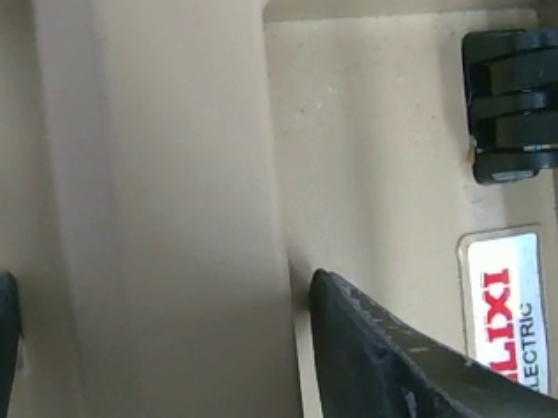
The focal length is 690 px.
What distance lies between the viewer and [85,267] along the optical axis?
12.7 cm

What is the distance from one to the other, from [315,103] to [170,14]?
4.6cm

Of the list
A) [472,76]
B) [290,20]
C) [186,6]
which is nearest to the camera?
[186,6]

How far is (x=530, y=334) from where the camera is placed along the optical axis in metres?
0.190

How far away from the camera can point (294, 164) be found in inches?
6.21

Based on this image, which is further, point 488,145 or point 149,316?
point 488,145

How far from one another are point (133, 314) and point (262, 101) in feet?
0.157

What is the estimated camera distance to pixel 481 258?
182 millimetres

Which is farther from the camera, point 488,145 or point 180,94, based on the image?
point 488,145

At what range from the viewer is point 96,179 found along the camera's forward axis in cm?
12.4

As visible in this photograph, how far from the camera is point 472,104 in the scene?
17.7 cm

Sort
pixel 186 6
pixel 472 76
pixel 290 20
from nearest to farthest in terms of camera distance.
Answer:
pixel 186 6
pixel 290 20
pixel 472 76

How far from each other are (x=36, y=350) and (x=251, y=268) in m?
0.051

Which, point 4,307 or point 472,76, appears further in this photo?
point 472,76

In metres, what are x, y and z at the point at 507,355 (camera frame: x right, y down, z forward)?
(0.058, 0.038, 0.187)

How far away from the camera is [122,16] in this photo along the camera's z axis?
122mm

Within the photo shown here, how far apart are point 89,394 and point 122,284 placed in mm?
23

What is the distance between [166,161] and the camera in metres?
0.127

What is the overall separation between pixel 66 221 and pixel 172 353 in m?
0.032

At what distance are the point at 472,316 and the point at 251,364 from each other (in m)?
0.070

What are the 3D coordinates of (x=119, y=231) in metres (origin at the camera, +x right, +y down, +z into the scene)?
(-0.029, 0.004, 0.124)

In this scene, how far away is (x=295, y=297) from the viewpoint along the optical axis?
0.160m

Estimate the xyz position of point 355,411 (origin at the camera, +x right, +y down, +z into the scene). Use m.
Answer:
(0.012, 0.033, 0.117)
